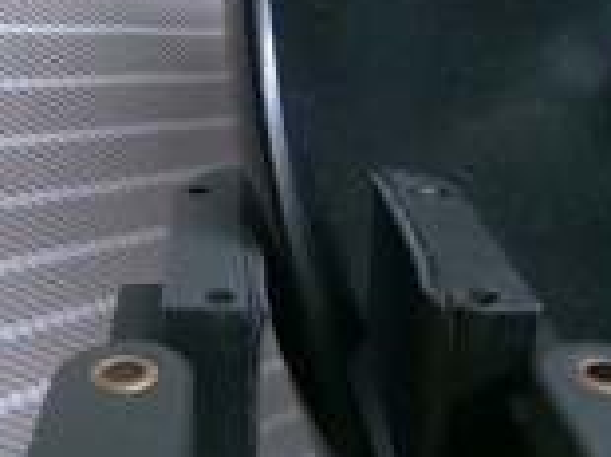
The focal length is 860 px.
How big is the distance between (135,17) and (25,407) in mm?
101

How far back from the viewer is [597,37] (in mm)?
220

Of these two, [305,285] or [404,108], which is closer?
[305,285]

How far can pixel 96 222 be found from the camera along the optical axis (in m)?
0.19

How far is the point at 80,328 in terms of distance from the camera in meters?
0.18

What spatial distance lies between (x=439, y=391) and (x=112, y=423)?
0.101ft

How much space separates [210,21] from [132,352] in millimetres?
174

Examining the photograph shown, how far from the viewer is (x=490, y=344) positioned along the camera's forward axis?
0.254ft

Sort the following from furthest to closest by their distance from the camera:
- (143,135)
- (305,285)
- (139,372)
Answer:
1. (143,135)
2. (305,285)
3. (139,372)

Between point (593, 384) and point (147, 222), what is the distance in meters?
0.14

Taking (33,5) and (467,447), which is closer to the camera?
(467,447)

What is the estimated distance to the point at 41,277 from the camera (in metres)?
0.17

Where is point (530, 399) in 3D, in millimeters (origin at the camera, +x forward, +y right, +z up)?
(75, 19, -15)

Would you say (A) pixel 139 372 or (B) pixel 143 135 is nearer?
(A) pixel 139 372

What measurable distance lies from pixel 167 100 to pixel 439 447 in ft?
0.48

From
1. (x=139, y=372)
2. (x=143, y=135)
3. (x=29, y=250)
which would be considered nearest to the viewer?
(x=139, y=372)

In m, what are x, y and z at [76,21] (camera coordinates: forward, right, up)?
(0.196, -0.054, 0.049)

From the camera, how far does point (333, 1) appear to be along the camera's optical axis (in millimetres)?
160

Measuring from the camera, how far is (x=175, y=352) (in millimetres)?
78

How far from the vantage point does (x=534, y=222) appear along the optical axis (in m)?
0.19

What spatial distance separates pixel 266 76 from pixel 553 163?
0.12 m

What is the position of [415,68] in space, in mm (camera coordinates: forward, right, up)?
(177, 22, 33)

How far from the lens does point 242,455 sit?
0.266 ft
